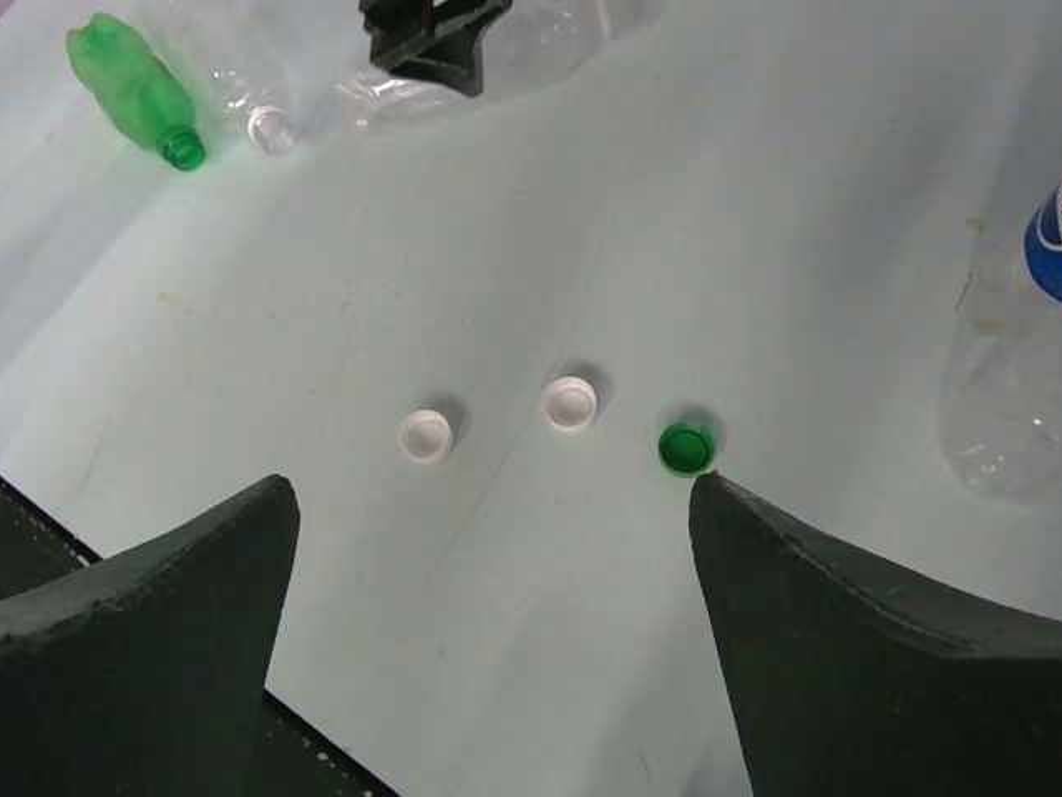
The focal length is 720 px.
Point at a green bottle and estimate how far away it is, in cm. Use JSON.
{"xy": [133, 92], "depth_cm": 52.8}
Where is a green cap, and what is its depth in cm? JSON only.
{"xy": [687, 447], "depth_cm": 39.3}
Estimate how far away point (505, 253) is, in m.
0.466
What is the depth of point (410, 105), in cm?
52.9
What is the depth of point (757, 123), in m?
0.461
